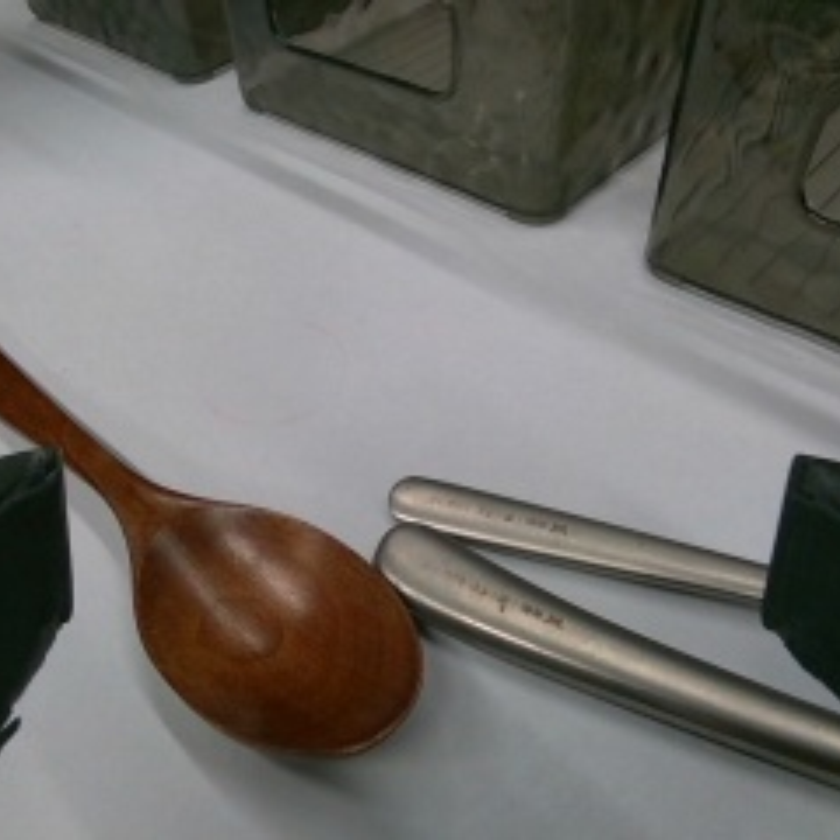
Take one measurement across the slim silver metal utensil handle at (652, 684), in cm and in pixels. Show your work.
Actual span ≈ 1.3 cm
Opposite edges: (640, 712), (669, 648)
Apparent span = √((669 - 640)² + (712 - 648)²) = 70 px
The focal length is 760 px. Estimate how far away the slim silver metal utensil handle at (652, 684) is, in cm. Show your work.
Depth = focal length · actual span / apparent span = 760 · 1.3 / 70 = 14.1 cm
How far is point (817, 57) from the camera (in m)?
0.150
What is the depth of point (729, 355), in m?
0.186
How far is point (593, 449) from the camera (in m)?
0.171
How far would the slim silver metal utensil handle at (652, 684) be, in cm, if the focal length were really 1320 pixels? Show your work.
Depth = focal length · actual span / apparent span = 1320 · 1.3 / 70 = 24.5 cm
